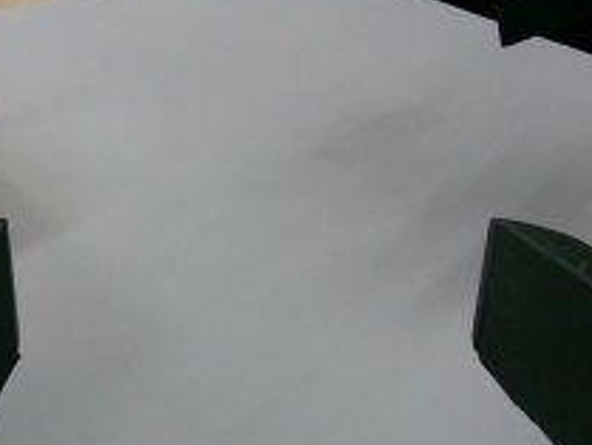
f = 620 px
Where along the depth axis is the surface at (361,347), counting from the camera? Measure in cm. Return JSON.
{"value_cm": 24.7}
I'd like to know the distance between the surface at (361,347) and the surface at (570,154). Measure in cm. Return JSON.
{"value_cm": 21.7}
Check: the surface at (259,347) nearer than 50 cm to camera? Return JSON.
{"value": true}
